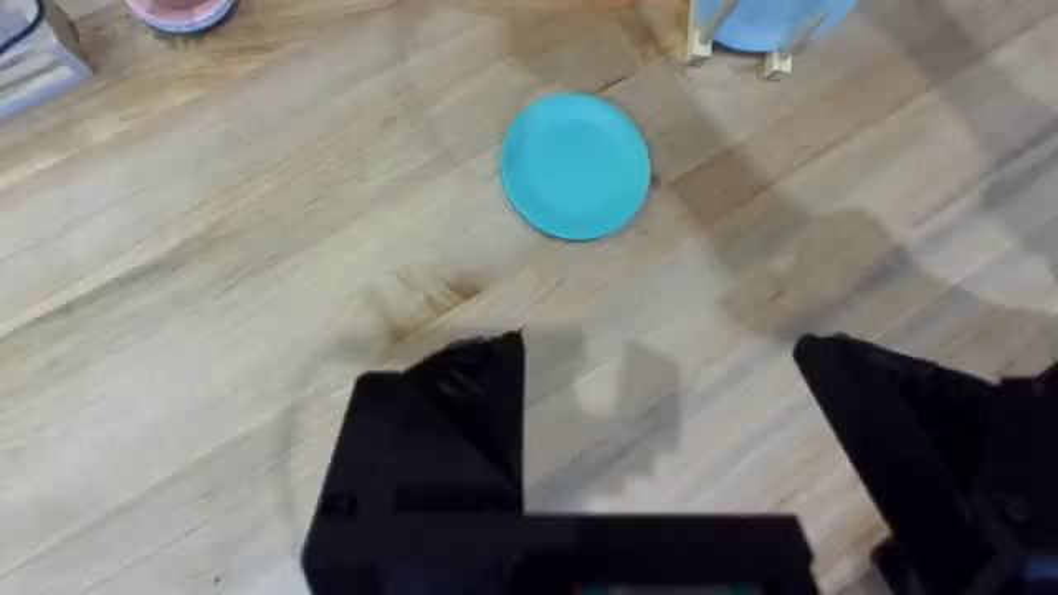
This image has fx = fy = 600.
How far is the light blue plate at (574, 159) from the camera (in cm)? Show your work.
Physical span ≈ 11.4 cm
Opposite edges: (501, 166), (650, 166)
Apparent span = 650 - 501 = 149 px
Distance from the camera = focal length · physical span / apparent span = 600 · 11.4 / 149 = 45.9 cm
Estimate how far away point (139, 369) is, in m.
0.41
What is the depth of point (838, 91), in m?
0.50
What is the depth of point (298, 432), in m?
0.41
